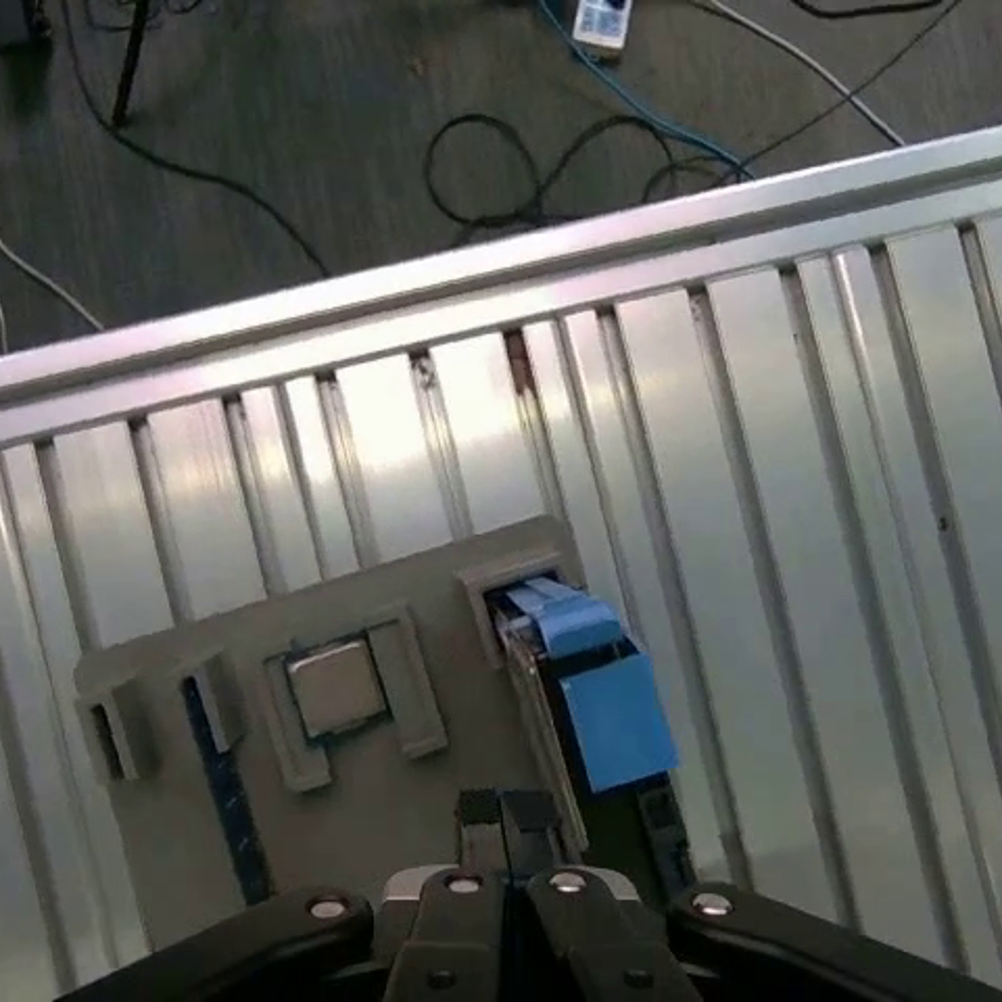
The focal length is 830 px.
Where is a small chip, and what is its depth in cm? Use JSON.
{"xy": [339, 685], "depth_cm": 32.2}
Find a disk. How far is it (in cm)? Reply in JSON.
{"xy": [598, 708], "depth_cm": 18.3}
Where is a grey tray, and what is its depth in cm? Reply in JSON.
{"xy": [372, 825], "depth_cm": 32.9}
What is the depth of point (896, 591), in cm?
34.6
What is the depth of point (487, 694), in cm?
33.1
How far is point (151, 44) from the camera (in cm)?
118.6
